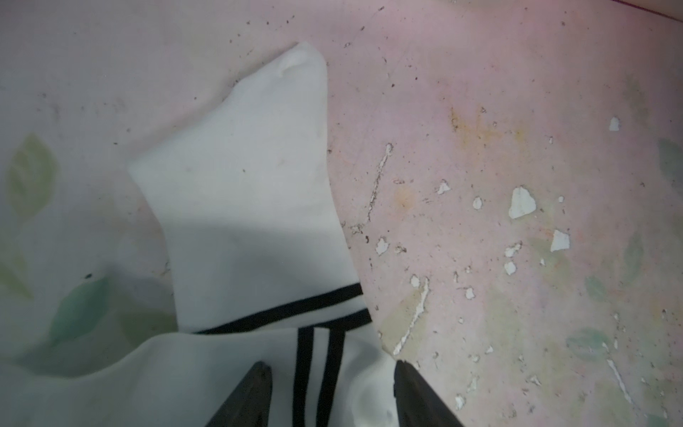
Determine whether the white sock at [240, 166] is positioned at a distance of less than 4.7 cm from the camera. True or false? False
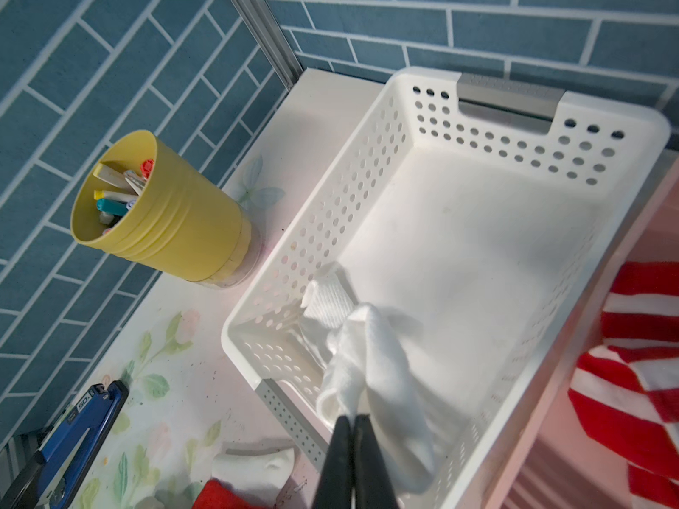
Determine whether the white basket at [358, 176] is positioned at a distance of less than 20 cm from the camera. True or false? False
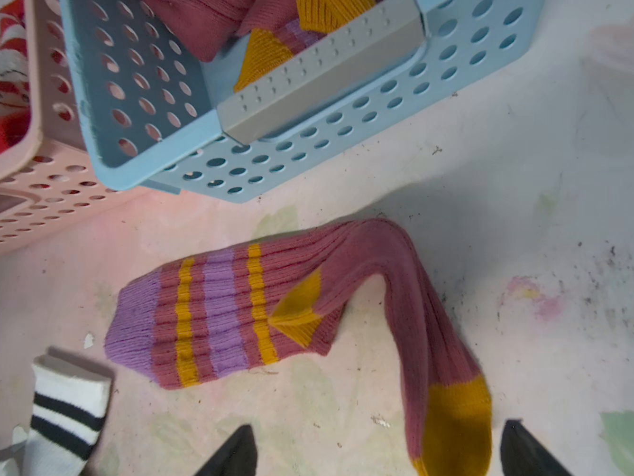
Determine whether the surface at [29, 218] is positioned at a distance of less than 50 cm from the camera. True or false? True
